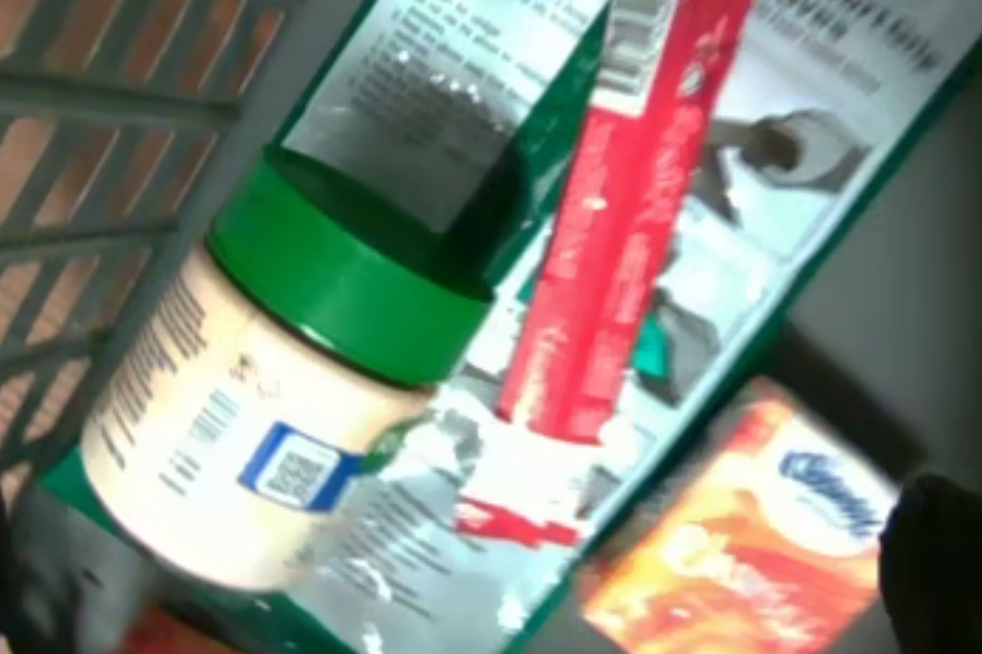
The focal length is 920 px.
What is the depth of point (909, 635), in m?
0.091
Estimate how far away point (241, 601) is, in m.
0.264
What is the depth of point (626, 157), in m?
0.226
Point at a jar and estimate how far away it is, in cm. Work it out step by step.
Pixel: (321, 312)
Opposite edges: (162, 295), (370, 452)
Span in pixels = √((370 − 162)² + (452 − 295)²) = 261 px
Actual span ≈ 5.7 cm
Distance from the camera = focal length × actual span / span in pixels = 920 × 5.7 / 261 = 20.1 cm
